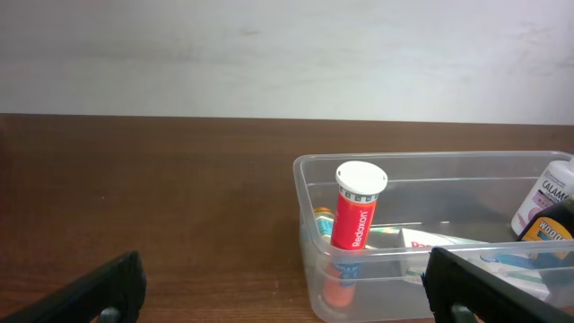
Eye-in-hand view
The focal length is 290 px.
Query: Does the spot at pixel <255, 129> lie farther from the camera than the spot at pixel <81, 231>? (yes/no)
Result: Yes.
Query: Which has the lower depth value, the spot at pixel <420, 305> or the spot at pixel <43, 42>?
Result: Between the spot at pixel <420, 305> and the spot at pixel <43, 42>, the one that comes first in depth is the spot at pixel <420, 305>.
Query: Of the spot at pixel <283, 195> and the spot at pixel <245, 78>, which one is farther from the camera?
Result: Between the spot at pixel <245, 78> and the spot at pixel <283, 195>, the more distant from the lens is the spot at pixel <245, 78>.
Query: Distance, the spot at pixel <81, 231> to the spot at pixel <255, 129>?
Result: From the spot at pixel <81, 231> to the spot at pixel <255, 129> it is 33.7 centimetres.
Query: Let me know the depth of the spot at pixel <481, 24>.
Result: From where the picture was taken, the spot at pixel <481, 24> is about 55.7 centimetres away.
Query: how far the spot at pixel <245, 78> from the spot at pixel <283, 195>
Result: The segment joining the spot at pixel <245, 78> and the spot at pixel <283, 195> has a length of 29.7 centimetres.
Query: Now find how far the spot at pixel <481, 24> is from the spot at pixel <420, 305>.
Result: The 3D distance between the spot at pixel <420, 305> and the spot at pixel <481, 24> comes to 56.4 centimetres.
